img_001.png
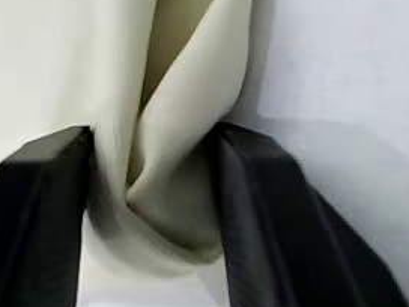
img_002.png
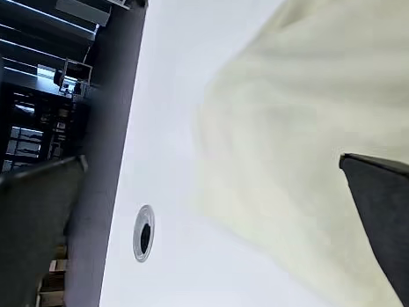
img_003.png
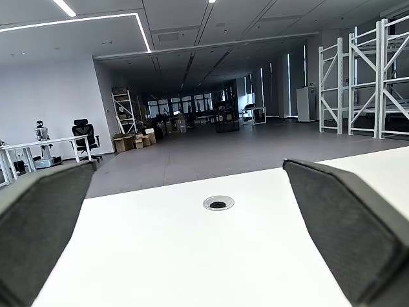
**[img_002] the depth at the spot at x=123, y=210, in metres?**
0.446 metres

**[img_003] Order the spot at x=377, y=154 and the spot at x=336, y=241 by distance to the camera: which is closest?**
the spot at x=336, y=241

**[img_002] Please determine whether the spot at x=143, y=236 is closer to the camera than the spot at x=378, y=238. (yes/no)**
no

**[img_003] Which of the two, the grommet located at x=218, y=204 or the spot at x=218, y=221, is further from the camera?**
the grommet located at x=218, y=204

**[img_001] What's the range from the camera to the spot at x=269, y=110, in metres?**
0.094 metres

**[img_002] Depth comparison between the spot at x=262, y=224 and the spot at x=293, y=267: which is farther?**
the spot at x=262, y=224

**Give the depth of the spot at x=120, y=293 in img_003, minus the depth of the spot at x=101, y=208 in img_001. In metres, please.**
0.131 metres

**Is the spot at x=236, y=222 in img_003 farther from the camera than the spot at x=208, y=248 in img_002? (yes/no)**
yes

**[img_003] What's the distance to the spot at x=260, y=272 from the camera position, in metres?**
0.225 metres

